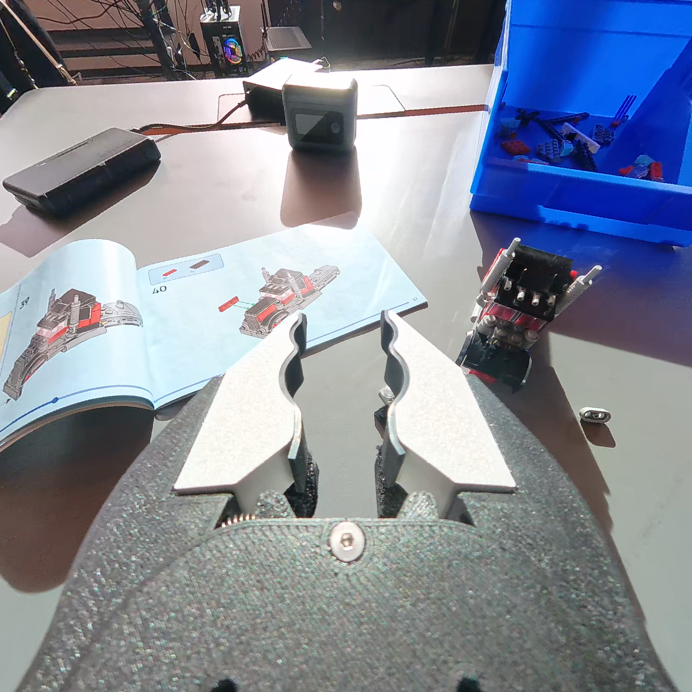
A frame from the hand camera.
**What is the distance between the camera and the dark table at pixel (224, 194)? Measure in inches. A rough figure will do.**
Roughly 12 in

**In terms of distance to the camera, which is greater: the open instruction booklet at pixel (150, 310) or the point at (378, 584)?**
The open instruction booklet at pixel (150, 310)

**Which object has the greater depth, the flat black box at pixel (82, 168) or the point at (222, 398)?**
The flat black box at pixel (82, 168)

